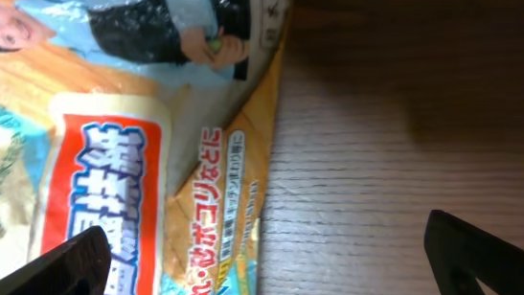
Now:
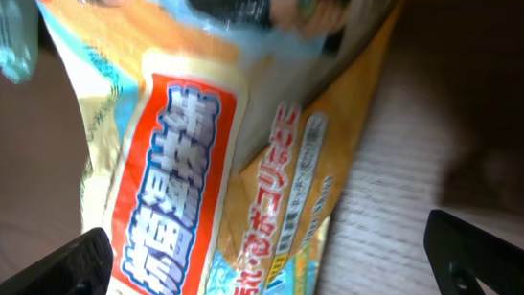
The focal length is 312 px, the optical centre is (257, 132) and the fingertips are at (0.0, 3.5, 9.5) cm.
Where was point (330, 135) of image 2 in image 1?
[249, 146]
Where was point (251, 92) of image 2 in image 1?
[174, 119]
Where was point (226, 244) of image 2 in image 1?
[172, 265]
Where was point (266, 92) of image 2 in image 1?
[189, 118]
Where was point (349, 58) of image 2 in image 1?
[256, 80]
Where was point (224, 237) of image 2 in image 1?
[168, 259]
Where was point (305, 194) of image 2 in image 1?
[237, 201]
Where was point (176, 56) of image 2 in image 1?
[90, 95]
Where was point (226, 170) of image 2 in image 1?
[161, 195]
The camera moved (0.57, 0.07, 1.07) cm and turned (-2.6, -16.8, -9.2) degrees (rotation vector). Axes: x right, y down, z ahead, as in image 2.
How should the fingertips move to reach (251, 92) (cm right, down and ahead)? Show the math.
Same point in image 1: (174, 119)
Lens distortion: small
With the camera's turn undone = (174, 119) rotated by (2.6, 16.8, 9.2) degrees = (271, 100)
Disparity in x = 271 − 251 = 20 px
Pixels from centre = 271 − 257 = 14 px
Depth = (focal length × move right − pixels from centre × move ahead) ÷ disparity = (312 × 0.57 − 14 × 1.07) ÷ 20 = (177.84 − 14.98) ÷ 20 = 162.86 ÷ 20 = 8.1 cm
Right of the camera = (x − centre x) × depth ÷ focal length = (251 − 257) × 8.1 ÷ 312 = -0.2 cm
Down from the camera = (y − centre y) × depth ÷ focal length = (92 − 132) × 8.1 ÷ 312 = -1.0 cm
Offset = (right, down, depth) − fingertips = (-0.2, -1.0, 8.1) − (0.0, 3.5, 9.5) = (-0.2, -4.5, -1.4) cm
Would the fingertips close on that exact spot? no
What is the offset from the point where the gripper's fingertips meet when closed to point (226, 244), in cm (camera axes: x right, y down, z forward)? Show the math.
Same point in image 1: (172, 265)
Lens distortion: small
With the camera's turn undone = (172, 265) rotated by (2.6, 16.8, 9.2) degrees = (248, 236)
Disparity in x = 248 − 226 = 22 px
Pixels from centre = 248 − 257 = -9 px
Depth = (focal length × move right − pixels from centre × move ahead) ÷ disparity = (312 × 0.57 − (-9) × 1.07) ÷ 22 = (177.84 − (-9.63)) ÷ 22 = 187.47 ÷ 22 = 8.5 cm
Right of the camera = (x − centre x) × depth ÷ focal length = (226 − 257) × 8.5 ÷ 312 = -0.8 cm
Down from the camera = (y − centre y) × depth ÷ focal length = (244 − 132) × 8.5 ÷ 312 = 3.1 cm
Offset = (right, down, depth) − fingertips = (-0.8, 3.1, 8.5) − (0.0, 3.5, 9.5) = (-0.8, -0.4, -1.0) cm
Would the fingertips close on that exact spot? yes
